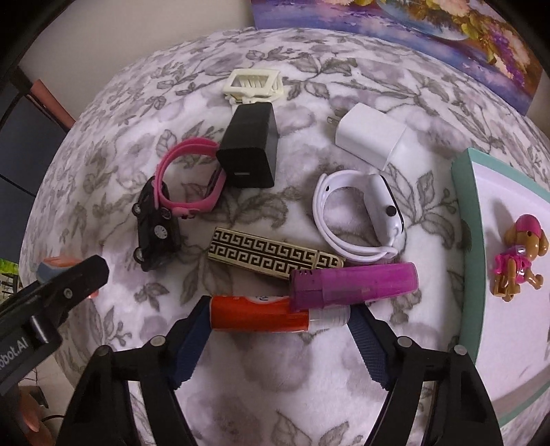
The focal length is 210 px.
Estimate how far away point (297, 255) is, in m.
0.11
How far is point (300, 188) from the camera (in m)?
0.14
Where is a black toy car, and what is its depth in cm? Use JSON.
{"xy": [156, 227], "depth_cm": 11.5}
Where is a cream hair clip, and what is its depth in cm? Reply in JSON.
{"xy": [252, 84], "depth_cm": 15.7}
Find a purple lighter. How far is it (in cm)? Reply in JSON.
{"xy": [354, 282], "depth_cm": 9.8}
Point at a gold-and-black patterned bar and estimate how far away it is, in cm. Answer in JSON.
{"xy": [271, 256], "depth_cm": 11.6}
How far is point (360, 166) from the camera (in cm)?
13.9
